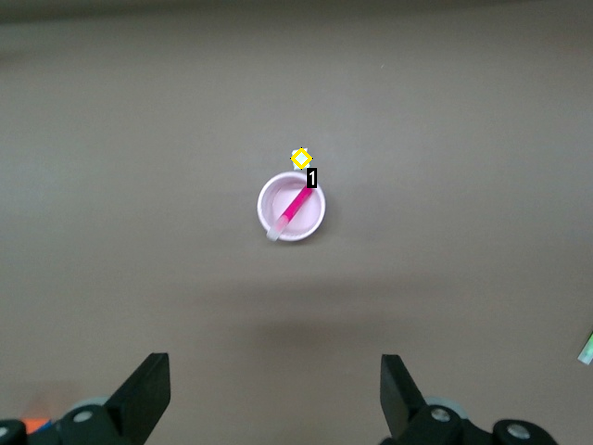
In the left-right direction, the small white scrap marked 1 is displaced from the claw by 1.3 cm to the right.
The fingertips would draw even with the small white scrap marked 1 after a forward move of 41.6 cm.
